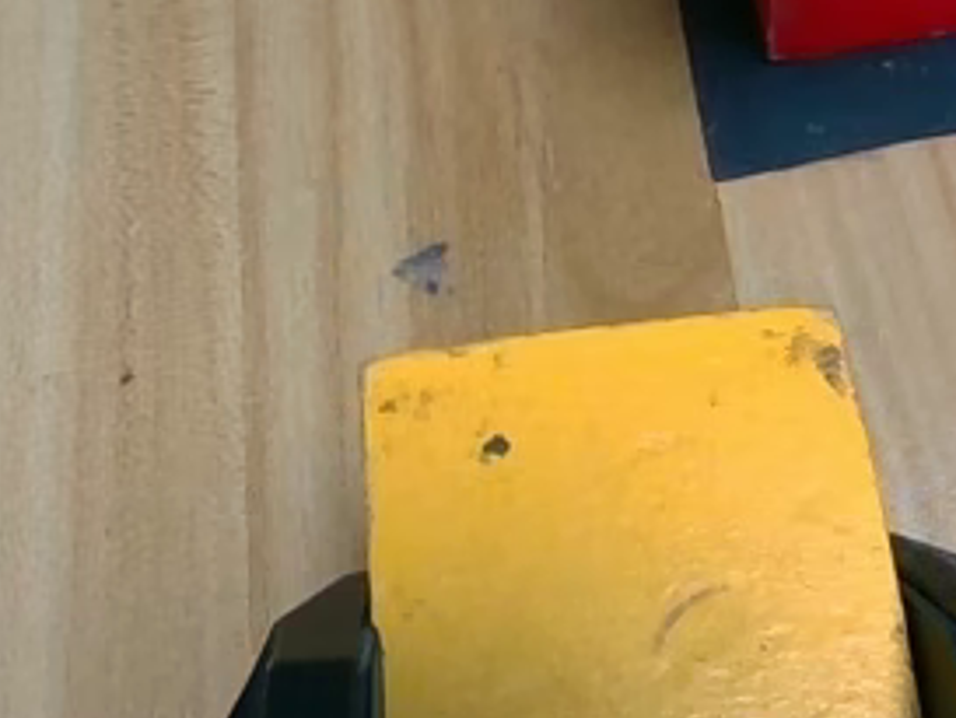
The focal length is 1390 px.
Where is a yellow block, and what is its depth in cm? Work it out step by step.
Pixel: (632, 558)
Edge pixels: (377, 617), (890, 568)
Span in the image = sqrt((890 - 377)**2 + (617 - 568)**2) = 515 px
Real span ~ 3.9 cm
Depth = focal length * real span / span in the image = 1390 * 3.9 / 515 = 10.5 cm
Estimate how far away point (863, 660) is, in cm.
10.1
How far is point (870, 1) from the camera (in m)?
0.157
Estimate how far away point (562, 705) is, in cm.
10.2
